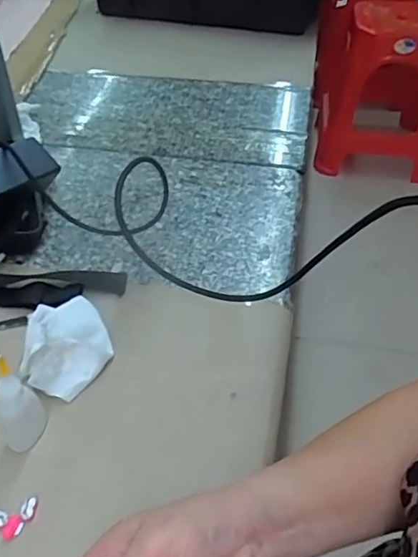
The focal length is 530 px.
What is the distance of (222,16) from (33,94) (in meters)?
0.438

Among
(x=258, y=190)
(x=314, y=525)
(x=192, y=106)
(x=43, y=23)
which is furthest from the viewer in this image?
(x=43, y=23)

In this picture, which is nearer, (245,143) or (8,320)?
(8,320)

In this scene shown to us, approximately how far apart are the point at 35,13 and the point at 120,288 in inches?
38.77

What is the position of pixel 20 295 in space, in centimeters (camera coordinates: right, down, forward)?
(-17.5, 1.6, 48.4)

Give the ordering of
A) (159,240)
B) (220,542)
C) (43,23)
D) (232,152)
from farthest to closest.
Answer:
(43,23) → (232,152) → (159,240) → (220,542)

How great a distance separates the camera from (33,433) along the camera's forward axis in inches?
14.74

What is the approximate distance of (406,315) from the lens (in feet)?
4.574

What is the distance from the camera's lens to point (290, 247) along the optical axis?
0.550 meters

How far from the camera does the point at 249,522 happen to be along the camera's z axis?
0.977ft

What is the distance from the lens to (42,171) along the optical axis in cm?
54.6

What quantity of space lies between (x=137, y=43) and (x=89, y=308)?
791 millimetres

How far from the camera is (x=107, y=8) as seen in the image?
3.521 feet

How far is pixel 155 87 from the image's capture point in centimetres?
83.5

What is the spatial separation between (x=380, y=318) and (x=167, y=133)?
86.7 centimetres

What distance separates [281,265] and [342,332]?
92.2 cm

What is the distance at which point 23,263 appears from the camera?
529 mm

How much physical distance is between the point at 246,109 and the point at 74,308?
0.464m

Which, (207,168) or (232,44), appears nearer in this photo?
(207,168)

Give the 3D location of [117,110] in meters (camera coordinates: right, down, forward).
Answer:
(-0.137, -0.250, 0.785)

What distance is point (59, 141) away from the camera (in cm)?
72.2

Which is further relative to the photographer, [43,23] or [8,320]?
[43,23]

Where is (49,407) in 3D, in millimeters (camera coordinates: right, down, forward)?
(-125, 100, 407)
